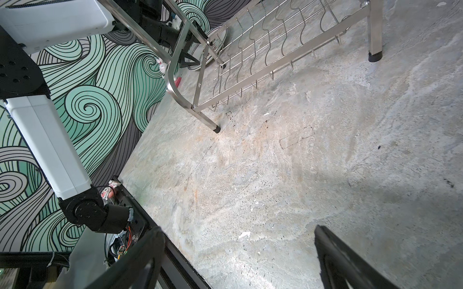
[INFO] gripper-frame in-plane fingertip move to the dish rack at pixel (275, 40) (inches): 4 right, 5 up
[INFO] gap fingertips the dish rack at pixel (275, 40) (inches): 17
